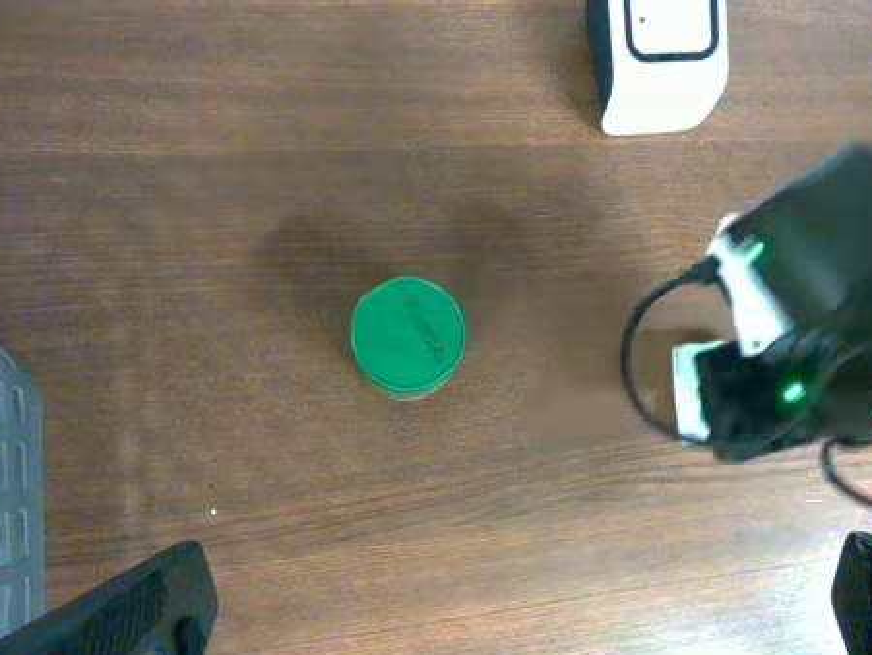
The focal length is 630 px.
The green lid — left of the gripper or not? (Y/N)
Y.
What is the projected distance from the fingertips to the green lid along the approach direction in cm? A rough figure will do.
26cm.
